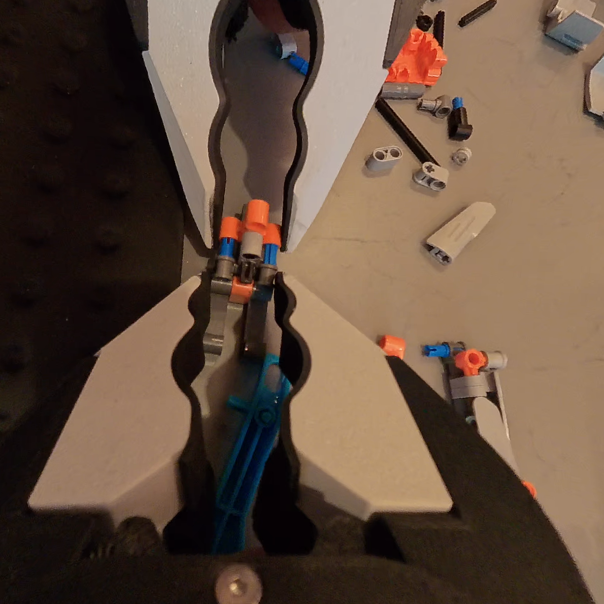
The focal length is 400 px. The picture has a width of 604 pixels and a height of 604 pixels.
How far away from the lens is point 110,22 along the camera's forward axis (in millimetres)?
162

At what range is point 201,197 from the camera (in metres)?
0.134

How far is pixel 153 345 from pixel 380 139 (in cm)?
16.7

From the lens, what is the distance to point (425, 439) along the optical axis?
0.078m

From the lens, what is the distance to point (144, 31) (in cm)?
11.2

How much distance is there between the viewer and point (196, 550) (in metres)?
0.123

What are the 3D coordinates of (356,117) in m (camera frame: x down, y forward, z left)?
(-0.057, 0.129, -0.015)

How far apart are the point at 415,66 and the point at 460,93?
3.0 centimetres

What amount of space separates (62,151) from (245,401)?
11.6cm

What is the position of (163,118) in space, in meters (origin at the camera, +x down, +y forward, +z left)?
(-0.059, 0.125, 0.046)

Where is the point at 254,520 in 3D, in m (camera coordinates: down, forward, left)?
(0.079, 0.139, 0.018)

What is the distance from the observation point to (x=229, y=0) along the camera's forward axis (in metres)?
0.113

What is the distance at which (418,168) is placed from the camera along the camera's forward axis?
211 mm

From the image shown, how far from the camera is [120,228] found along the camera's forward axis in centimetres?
13.7

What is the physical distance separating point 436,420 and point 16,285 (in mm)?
131

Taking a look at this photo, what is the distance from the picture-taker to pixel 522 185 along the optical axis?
0.744 feet
